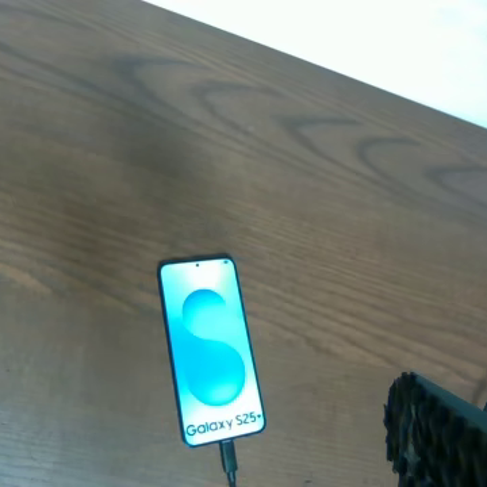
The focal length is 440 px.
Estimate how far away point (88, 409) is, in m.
0.353
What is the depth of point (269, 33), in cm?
51.3
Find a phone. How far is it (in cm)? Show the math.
Pixel: (219, 405)
Opposite edges: (197, 257), (225, 439)
Size in pixels = √((225 − 197)² + (439 − 257)²) = 184 px
True size ≈ 15.9 cm
Distance from the camera = focal length × true size / size in pixels = 440 × 15.9 / 184 = 38.0 cm
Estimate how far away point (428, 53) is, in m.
0.502
